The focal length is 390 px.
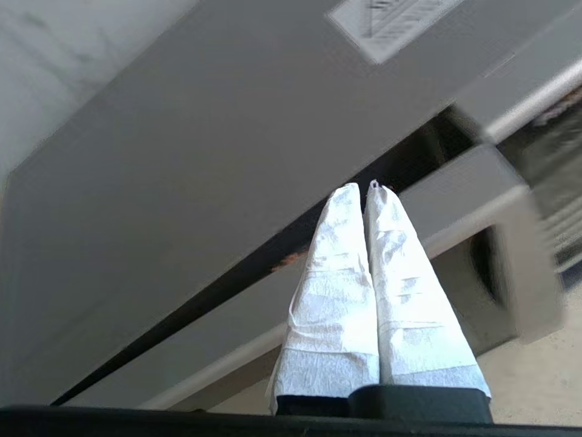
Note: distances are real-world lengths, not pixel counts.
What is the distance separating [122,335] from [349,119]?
182 mm

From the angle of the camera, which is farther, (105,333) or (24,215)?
(24,215)

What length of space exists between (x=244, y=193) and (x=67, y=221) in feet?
0.655

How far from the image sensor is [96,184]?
0.346 meters

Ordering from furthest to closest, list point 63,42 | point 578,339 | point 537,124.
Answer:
point 63,42 > point 578,339 > point 537,124

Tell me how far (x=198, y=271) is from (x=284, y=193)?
6.7 centimetres

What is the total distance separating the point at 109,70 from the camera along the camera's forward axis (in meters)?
0.453

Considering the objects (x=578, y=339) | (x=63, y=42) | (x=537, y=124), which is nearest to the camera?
(x=537, y=124)

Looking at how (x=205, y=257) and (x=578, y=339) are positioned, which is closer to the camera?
(x=205, y=257)

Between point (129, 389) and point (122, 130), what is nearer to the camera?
point (129, 389)

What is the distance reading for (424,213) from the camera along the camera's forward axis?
0.538ft

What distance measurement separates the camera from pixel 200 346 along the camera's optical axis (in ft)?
0.681

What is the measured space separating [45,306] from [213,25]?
0.261 m

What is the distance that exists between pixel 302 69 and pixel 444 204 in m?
0.136

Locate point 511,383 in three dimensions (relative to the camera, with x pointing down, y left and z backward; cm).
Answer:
(15.5, -20.7, -35.0)

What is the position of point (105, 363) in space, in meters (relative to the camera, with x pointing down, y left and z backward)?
(0.086, 0.110, -0.241)

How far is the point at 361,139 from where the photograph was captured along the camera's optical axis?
19.5 centimetres

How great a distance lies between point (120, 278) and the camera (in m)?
0.267

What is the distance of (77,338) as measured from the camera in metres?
0.266

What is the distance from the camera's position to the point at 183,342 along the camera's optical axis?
8.47 inches

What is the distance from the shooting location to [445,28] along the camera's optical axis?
0.191 metres

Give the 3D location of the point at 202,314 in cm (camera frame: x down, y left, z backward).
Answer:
(5.3, 4.9, -22.4)

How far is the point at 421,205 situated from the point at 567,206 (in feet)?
0.494
